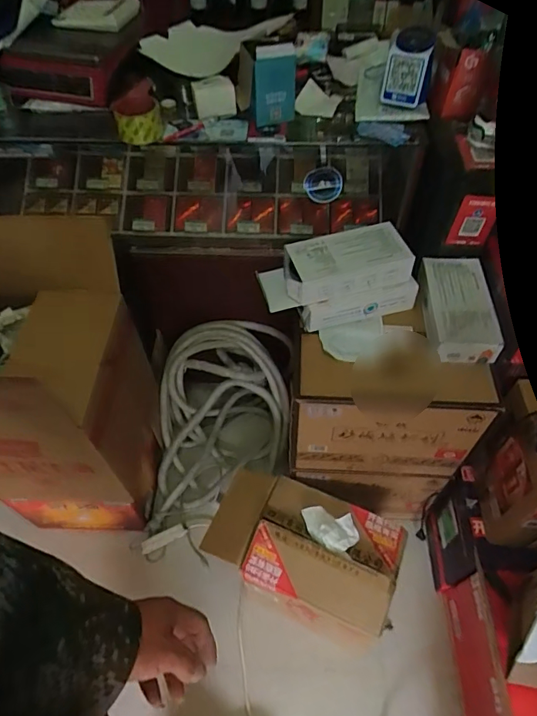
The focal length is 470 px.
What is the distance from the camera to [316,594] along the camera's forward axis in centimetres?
96.3

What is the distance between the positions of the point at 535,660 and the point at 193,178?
1.19m

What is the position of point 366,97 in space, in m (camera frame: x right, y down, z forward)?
(0.205, -0.541, 0.972)

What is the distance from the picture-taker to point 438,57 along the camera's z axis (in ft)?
2.92

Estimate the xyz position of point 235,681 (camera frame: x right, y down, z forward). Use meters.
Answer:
(-0.078, 0.773, 1.120)

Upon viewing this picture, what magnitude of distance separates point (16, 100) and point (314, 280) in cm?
69.0

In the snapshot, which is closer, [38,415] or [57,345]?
[38,415]

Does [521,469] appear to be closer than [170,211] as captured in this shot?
Yes

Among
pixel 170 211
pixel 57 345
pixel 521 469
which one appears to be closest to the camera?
pixel 521 469

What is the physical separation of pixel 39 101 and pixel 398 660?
1.46 metres

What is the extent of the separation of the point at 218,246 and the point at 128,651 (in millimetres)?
912

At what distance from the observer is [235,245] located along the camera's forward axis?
1.13 metres

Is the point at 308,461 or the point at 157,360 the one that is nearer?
the point at 308,461

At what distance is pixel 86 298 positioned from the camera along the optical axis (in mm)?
977

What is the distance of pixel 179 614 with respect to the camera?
1.511 ft

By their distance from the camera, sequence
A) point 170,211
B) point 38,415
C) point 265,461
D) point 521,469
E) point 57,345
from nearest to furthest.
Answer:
point 38,415 → point 521,469 → point 57,345 → point 170,211 → point 265,461

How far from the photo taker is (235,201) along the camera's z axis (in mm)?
1120

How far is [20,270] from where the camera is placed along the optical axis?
0.94 m

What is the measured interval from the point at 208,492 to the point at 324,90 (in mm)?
1058

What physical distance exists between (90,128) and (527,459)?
1.02 m

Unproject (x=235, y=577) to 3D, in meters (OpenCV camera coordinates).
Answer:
(-0.086, 0.567, 1.209)

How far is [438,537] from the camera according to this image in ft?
3.94

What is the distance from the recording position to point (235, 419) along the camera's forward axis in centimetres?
149.4
